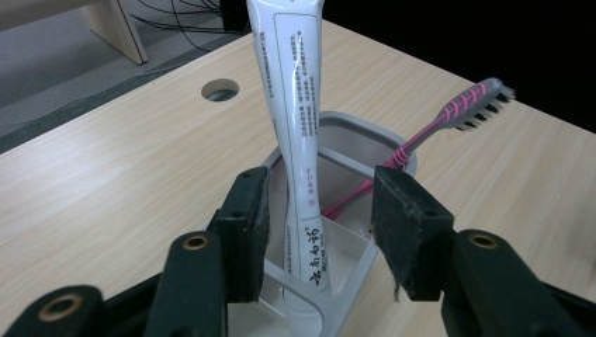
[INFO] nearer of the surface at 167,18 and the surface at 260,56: the surface at 260,56
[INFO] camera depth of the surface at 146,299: 0.060 m
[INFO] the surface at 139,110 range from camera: 0.377 m
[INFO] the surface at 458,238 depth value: 0.067 m
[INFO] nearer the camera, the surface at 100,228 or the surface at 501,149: the surface at 100,228
